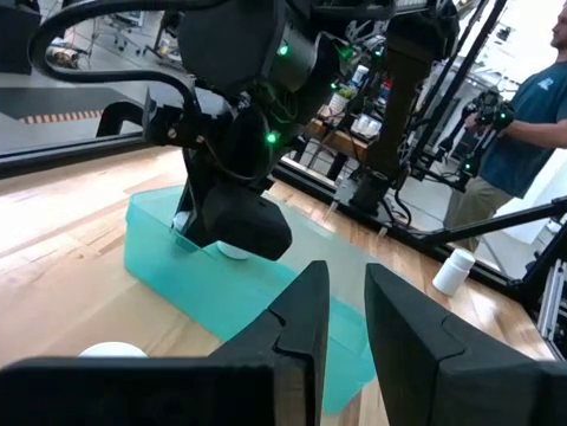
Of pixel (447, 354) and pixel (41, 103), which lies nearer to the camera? Pixel (447, 354)
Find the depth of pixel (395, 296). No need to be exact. ~0.08 meters
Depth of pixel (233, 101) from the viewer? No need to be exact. ~0.29 meters
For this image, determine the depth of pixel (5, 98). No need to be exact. ~2.56 meters
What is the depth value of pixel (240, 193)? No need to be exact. ~0.27 meters
